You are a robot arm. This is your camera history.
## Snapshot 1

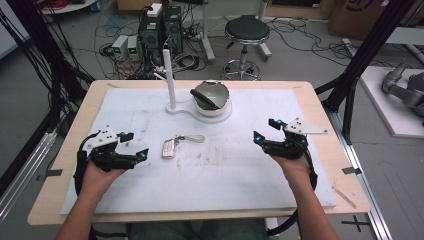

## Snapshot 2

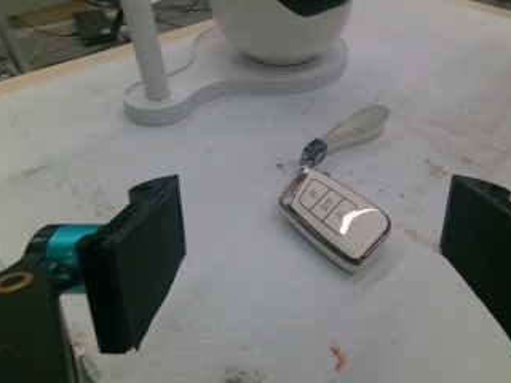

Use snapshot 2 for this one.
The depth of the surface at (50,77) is 37 centimeters.
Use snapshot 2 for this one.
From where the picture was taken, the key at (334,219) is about 20 centimeters away.
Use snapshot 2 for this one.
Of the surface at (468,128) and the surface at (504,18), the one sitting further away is the surface at (504,18).
